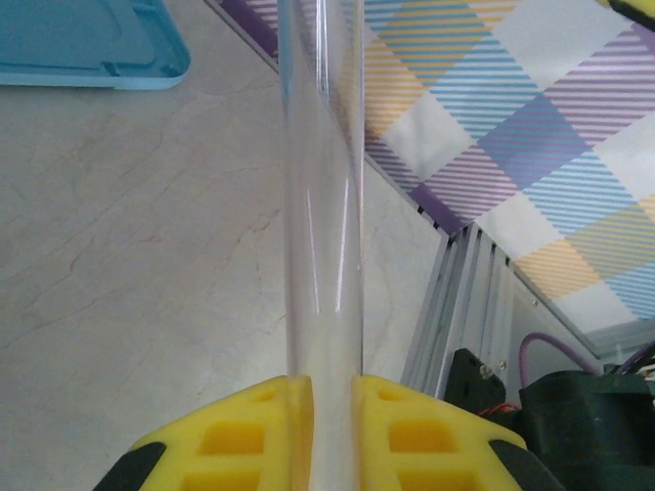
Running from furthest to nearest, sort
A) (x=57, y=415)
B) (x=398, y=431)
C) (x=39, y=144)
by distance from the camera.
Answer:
(x=39, y=144), (x=57, y=415), (x=398, y=431)

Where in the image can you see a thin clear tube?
[322,205]

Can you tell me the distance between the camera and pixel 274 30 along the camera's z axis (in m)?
0.508

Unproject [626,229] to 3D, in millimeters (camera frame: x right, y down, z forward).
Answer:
(373, -21, 486)

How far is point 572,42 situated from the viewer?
0.397 m

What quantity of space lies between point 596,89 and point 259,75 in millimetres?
351

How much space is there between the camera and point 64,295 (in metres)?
0.223

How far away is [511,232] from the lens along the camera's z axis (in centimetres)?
54.8

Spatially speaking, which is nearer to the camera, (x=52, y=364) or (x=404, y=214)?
(x=52, y=364)

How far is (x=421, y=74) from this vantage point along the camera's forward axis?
0.471 metres

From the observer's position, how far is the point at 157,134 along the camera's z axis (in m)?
0.310

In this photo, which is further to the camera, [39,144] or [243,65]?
[243,65]

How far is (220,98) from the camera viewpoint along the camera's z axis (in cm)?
36.9

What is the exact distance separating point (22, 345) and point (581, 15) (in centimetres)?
51.8

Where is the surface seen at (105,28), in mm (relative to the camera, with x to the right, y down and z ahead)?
(-173, -176, 319)

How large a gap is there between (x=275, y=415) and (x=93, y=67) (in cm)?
32.2

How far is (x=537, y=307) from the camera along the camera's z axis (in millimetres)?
558

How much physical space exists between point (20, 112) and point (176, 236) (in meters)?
0.123
